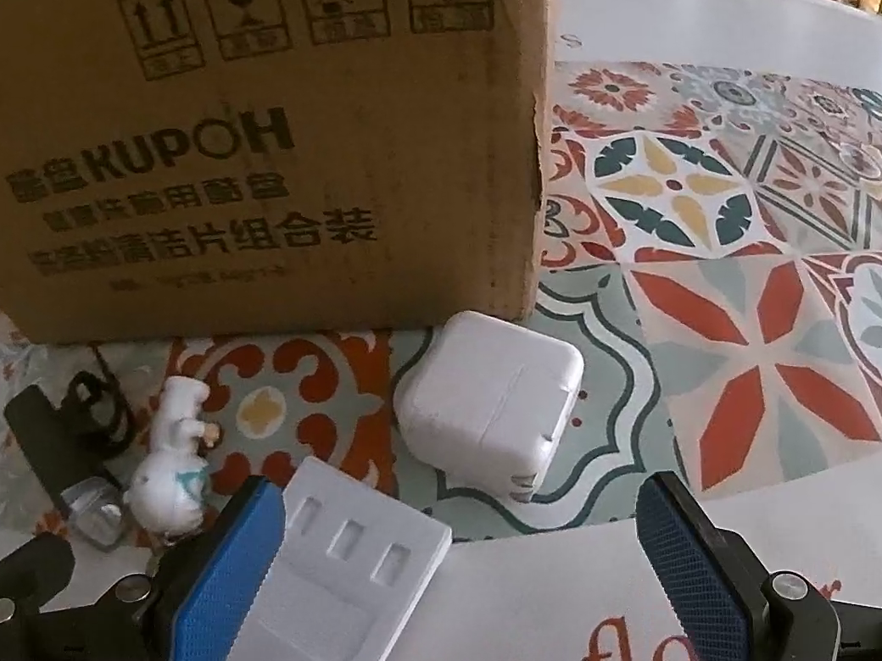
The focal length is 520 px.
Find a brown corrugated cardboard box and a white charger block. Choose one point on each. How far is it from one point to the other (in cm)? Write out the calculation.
Brown corrugated cardboard box: pixel (264, 106), depth ≈ 10.9 cm
White charger block: pixel (485, 408), depth ≈ 13.7 cm
Offset in the image plane ≈ 9.0 cm
Depth offset = 13.7 - 10.9 = 2.8 cm
Distance = sqrt(offset in the image plane^2 + depth offset^2) = sqrt(9.0^2 + 2.8^2) = 9.4 cm
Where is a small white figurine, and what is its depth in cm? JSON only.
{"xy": [170, 484], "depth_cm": 13.2}
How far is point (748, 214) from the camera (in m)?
0.216
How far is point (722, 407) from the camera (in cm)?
16.2
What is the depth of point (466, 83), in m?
0.106
